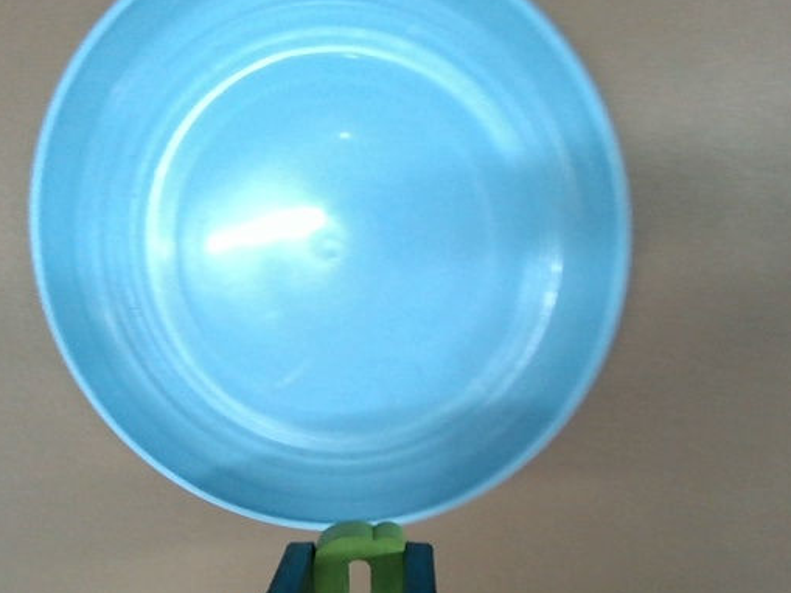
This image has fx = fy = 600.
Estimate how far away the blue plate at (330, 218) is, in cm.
20.1
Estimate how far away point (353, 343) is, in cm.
23.0
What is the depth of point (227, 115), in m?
0.211
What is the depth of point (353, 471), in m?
0.236
